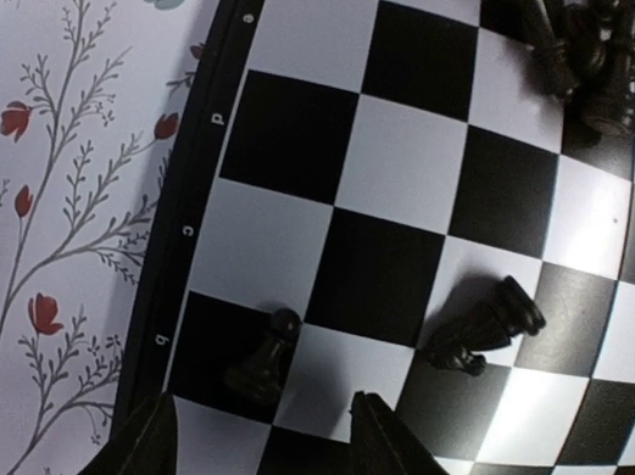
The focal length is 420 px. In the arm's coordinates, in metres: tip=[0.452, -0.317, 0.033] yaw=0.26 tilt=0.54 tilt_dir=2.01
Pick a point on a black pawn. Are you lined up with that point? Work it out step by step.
Black pawn: pixel (254, 379)
Going straight down, the gripper lands at: (266, 401)
Offset right in the picture ≈ -0.002 m
Offset up in the picture ≈ 0.007 m
Picture right, in the arm's axes = (cos(yaw), sin(yaw)) = (cos(0.26), sin(0.26)) = (0.966, 0.257)
Picture up, in the arm's axes = (-sin(yaw), cos(yaw)) = (-0.257, 0.966)
Move = offset right * picture right + offset up * picture up = -0.002 * (0.966, 0.257) + 0.007 * (-0.257, 0.966) = (-0.004, 0.006) m
Target = tip + move = (0.452, -0.317) + (-0.004, 0.006) = (0.448, -0.311) m
Length of the move = sqrt((-0.004)^2 + 0.006^2) = 0.007 m
Lined up (within 0.02 m)? 0.007 < 0.02, so yes
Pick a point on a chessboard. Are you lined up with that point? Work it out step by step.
Chessboard: pixel (376, 162)
Going straight down, the gripper lands at: (266, 401)
Offset right in the picture ≈ 0.029 m
Offset up in the picture ≈ 0.063 m
Picture right, in the arm's axes = (cos(yaw), sin(yaw)) = (cos(0.26), sin(0.26)) = (0.966, 0.257)
Picture up, in the arm's axes = (-sin(yaw), cos(yaw)) = (-0.257, 0.966)
Move = offset right * picture right + offset up * picture up = 0.029 * (0.966, 0.257) + 0.063 * (-0.257, 0.966) = (0.012, 0.068) m
Target = tip + move = (0.452, -0.317) + (0.012, 0.068) = (0.464, -0.249) m
Length of the move = sqrt(0.012^2 + 0.068^2) = 0.069 m
Lined up (within 0.02 m)? 0.069 >= 0.02, so no
